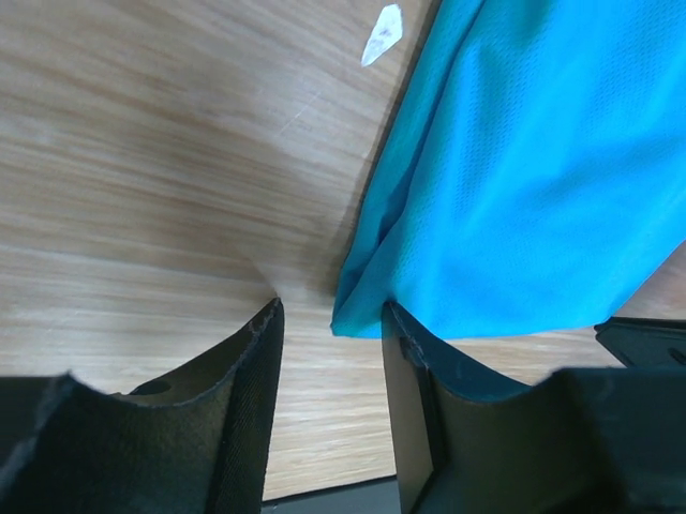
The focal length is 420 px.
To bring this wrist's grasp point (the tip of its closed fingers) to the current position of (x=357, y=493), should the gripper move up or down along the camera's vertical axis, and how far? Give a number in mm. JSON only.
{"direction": "down", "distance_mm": 132}

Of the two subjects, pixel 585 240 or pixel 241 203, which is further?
pixel 585 240

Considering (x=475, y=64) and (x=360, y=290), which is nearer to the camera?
(x=475, y=64)

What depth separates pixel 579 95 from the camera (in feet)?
0.46

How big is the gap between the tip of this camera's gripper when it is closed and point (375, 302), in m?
0.01

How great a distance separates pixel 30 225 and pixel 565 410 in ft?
0.38

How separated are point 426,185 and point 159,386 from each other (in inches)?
3.75

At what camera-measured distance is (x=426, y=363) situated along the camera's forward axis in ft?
0.29

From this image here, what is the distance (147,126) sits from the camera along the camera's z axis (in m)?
0.10

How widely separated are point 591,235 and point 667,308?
0.23 meters

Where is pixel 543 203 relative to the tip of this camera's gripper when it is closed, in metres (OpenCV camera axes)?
(0.081, -0.040, 0.012)

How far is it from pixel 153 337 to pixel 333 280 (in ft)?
0.21

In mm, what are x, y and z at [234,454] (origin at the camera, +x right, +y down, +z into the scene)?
(-19, 34, 72)

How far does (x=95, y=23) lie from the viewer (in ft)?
0.28

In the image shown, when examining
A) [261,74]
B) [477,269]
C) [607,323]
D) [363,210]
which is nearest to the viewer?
[261,74]

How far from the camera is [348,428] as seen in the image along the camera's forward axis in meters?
0.22

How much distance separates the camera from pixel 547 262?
17.9cm

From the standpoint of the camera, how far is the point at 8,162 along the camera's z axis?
3.62 inches

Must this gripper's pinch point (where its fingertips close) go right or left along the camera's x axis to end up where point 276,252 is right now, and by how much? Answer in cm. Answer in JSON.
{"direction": "left", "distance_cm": 1.9}

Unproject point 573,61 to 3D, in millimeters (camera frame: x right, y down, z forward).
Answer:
(70, -60, 127)

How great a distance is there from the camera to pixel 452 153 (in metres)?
0.13

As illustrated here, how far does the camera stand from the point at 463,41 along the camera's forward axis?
116 mm

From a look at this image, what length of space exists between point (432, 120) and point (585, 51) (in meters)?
0.05

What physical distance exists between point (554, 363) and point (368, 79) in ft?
0.85

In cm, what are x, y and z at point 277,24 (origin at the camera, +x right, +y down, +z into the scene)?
(-1.6, -5.7, 10.0)

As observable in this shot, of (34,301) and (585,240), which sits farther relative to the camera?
(585,240)

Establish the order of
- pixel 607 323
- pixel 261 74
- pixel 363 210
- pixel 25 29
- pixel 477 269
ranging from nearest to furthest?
pixel 25 29 < pixel 261 74 < pixel 363 210 < pixel 477 269 < pixel 607 323
